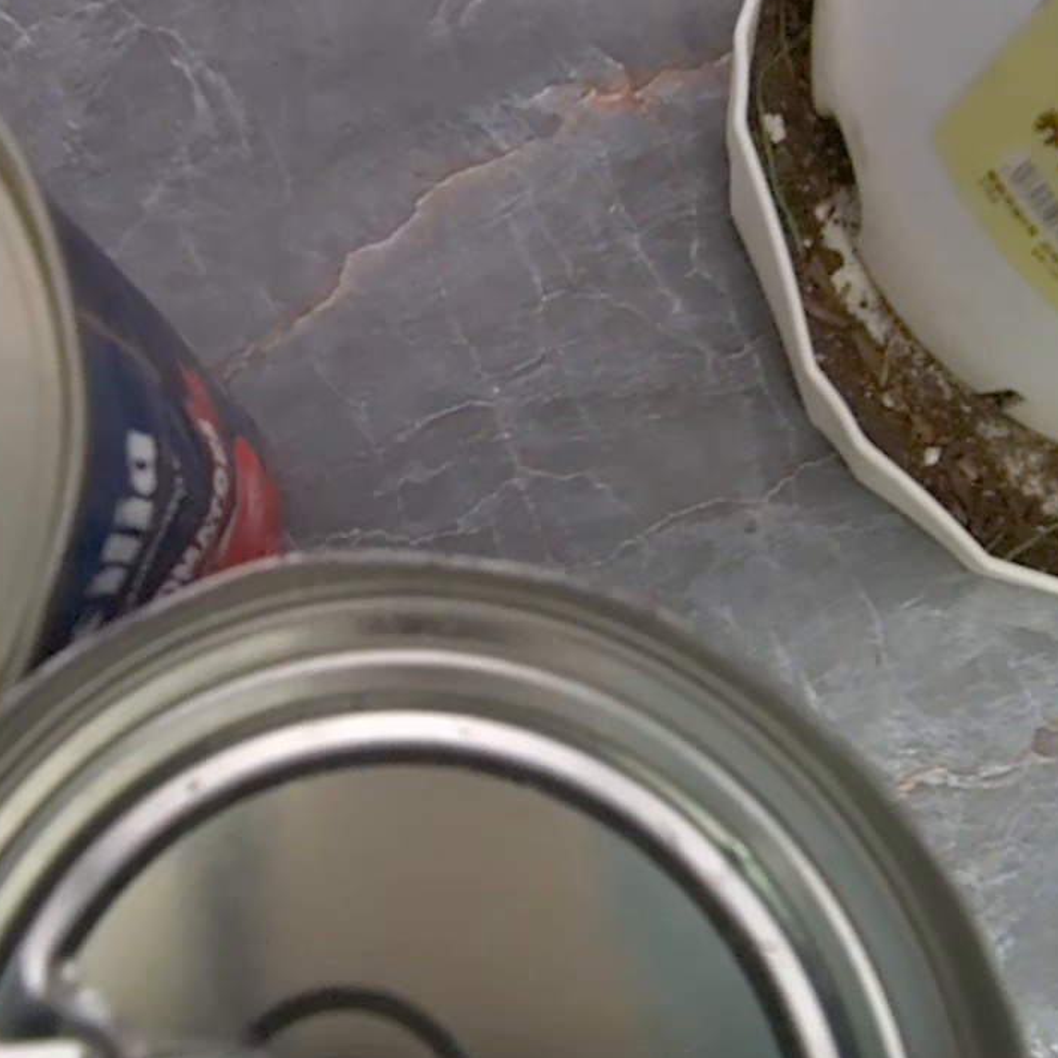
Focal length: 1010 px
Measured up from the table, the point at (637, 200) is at 0.0 cm.
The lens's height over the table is 17.8 cm.
